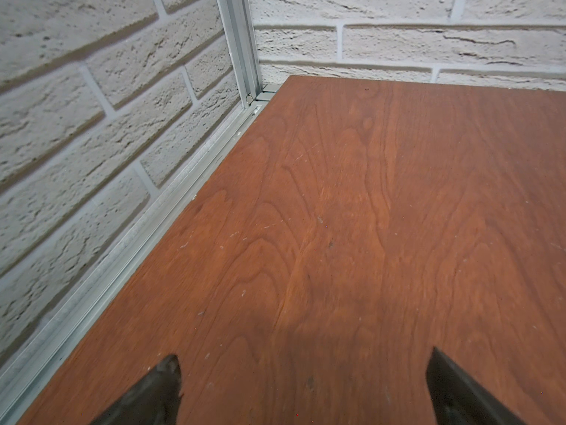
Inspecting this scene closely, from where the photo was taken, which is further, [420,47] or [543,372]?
[420,47]

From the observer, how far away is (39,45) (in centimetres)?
20.4

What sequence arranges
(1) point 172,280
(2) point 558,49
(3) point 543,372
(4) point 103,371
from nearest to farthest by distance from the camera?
(3) point 543,372 → (4) point 103,371 → (1) point 172,280 → (2) point 558,49

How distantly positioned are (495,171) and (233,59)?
1.280ft

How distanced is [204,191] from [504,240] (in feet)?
0.916

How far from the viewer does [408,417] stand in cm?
12.5

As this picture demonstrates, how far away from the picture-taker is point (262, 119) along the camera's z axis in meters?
0.366

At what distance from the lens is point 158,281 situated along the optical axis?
213 mm

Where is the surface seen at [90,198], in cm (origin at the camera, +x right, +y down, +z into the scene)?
(-18.0, -1.2, 25.4)

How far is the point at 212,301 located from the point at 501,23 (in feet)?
1.455

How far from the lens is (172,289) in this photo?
8.09 inches

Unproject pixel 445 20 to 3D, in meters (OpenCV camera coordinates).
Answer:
(0.213, -0.234, 0.315)

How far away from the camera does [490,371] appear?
0.131 meters

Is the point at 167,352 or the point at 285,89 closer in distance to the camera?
the point at 167,352

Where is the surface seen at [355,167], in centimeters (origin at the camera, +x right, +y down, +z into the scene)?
(8.0, -4.5, 26.7)

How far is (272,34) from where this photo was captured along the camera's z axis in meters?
0.411

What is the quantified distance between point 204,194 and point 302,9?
0.980 feet

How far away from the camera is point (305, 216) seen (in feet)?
0.761

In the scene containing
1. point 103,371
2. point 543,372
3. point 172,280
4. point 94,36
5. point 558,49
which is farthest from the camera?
point 558,49

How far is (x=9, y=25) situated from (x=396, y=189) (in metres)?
0.311

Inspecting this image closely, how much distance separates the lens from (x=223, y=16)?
0.379 meters

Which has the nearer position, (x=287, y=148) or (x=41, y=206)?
(x=41, y=206)

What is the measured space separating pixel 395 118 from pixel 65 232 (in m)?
0.368
